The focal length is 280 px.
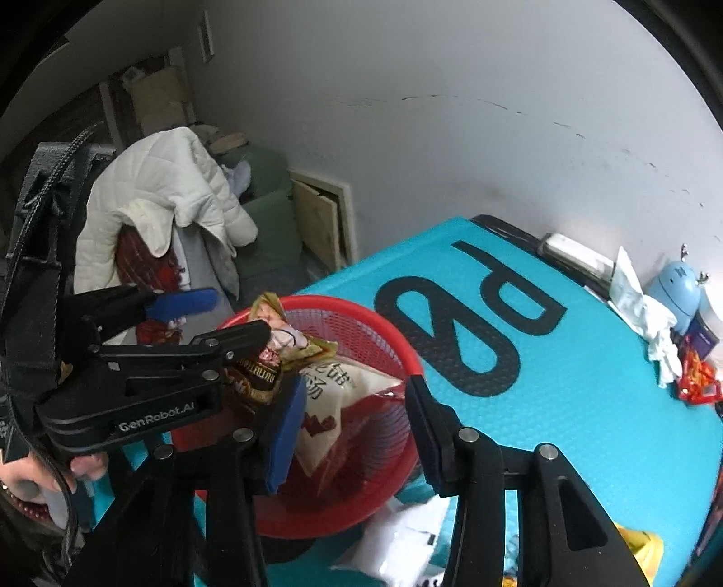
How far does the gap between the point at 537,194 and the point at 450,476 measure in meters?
0.450

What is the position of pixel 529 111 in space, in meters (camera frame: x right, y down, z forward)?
(0.257, -0.293, 0.274)

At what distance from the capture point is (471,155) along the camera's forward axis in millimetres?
409

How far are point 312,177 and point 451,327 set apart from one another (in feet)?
2.653

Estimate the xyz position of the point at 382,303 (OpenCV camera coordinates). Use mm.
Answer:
(27, -6, 290)

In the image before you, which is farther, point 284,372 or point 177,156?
point 177,156

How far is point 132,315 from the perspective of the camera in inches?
5.29

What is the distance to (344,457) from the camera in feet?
0.477

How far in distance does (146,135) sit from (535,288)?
3048 mm

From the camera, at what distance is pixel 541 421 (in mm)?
182

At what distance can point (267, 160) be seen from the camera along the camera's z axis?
942 millimetres

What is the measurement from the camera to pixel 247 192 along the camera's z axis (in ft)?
3.082

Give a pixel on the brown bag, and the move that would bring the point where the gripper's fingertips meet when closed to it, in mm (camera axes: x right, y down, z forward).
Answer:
(262, 361), offset (-61, -2, 40)

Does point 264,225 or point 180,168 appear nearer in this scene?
point 180,168

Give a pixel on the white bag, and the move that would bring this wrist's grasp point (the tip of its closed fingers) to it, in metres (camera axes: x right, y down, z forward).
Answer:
[335, 407], offset (-0.013, 0.017, 0.016)

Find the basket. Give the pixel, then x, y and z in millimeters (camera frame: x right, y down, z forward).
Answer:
[398, 348], at (28, 27, 186)

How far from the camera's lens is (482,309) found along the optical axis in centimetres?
27.2

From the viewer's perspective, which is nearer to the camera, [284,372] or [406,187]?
[284,372]

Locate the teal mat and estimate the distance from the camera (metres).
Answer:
(565, 407), 0.184 metres

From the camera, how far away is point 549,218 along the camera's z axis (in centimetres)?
35.0

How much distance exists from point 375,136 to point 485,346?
0.553 metres
